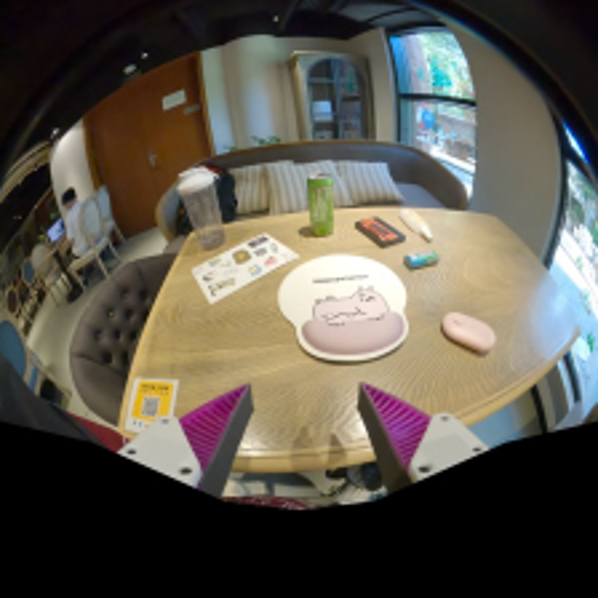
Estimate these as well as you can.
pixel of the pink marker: Not in the image.
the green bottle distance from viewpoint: 50.3 cm.
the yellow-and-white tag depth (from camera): 28.2 cm.
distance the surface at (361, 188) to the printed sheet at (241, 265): 97.7 cm.
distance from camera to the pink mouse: 30.0 cm.
